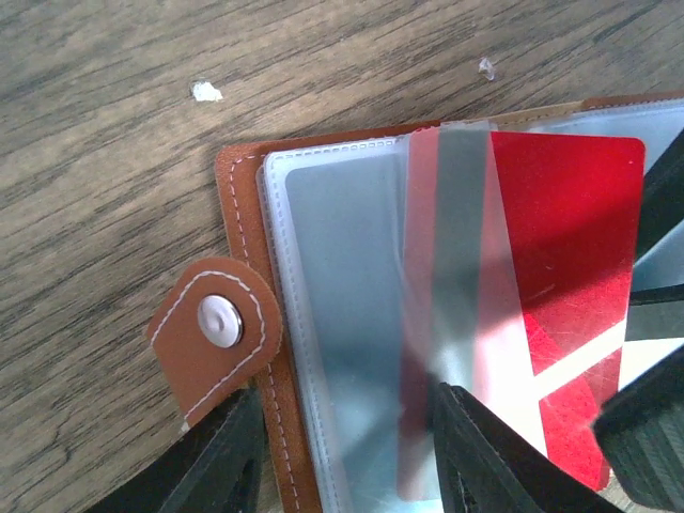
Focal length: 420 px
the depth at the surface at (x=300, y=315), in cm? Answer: 9.2 centimetres
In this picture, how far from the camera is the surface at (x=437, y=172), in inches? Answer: 3.7 inches
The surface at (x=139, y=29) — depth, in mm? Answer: 96 millimetres
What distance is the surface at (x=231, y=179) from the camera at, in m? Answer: 0.094 metres
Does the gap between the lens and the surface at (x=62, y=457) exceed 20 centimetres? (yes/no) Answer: no
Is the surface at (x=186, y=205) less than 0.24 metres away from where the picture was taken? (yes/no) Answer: yes
